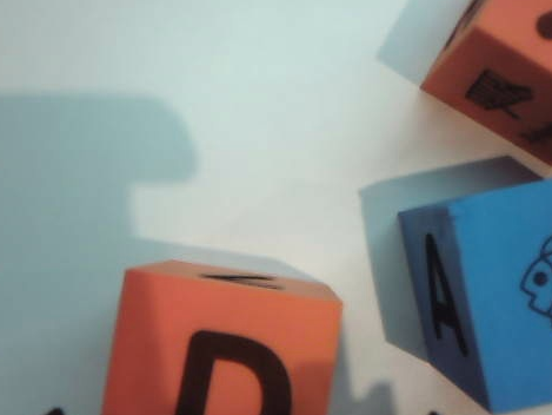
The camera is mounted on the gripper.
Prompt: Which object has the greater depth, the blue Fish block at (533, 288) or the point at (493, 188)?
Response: the point at (493, 188)

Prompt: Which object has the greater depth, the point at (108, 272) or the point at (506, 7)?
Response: the point at (108, 272)

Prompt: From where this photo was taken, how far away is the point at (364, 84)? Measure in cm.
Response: 17.4 centimeters

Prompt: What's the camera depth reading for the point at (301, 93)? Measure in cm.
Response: 17.4 centimeters

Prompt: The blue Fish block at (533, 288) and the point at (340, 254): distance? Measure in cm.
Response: 6.4 centimeters

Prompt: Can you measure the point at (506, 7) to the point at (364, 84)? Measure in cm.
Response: 5.7 centimeters

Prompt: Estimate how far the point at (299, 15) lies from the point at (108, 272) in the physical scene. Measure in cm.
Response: 10.3 centimeters

